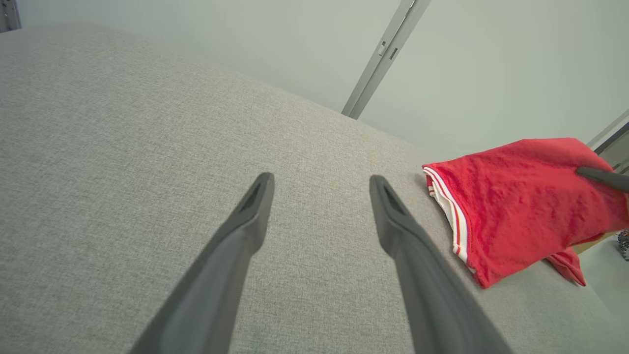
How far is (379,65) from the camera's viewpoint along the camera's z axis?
28.14 inches

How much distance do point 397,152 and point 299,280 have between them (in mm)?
312

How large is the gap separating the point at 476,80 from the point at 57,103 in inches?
37.32

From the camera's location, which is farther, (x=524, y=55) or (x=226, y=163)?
(x=524, y=55)

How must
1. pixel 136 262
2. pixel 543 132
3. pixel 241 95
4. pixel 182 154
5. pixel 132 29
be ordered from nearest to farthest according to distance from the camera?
pixel 136 262 < pixel 182 154 < pixel 241 95 < pixel 132 29 < pixel 543 132

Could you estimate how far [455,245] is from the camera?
29.8 centimetres

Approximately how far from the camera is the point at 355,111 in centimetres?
80.8

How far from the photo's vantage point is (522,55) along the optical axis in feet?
2.291

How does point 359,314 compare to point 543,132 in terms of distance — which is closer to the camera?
point 359,314

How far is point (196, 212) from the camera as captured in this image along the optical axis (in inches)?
7.57

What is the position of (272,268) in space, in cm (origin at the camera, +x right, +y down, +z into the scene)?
(-3.3, 7.6, 18.8)

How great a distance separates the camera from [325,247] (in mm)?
221

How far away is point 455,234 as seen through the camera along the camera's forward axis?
30.6cm

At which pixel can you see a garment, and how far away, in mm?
[568, 263], 366 mm

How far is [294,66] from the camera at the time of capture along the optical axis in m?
0.701

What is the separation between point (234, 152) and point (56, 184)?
0.457 feet

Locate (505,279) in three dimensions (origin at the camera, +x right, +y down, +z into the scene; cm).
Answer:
(24.5, 13.9, 30.2)

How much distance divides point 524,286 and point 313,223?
0.306 metres
